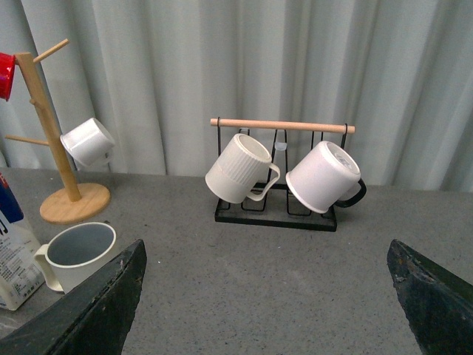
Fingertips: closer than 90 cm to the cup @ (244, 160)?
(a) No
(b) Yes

(b) Yes

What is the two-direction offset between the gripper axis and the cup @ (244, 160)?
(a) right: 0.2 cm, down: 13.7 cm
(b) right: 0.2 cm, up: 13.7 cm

(a) right: 0.2 cm, down: 13.7 cm

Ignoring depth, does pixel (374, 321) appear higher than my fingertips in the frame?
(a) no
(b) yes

(a) no

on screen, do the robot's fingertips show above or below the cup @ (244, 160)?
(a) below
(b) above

(a) below

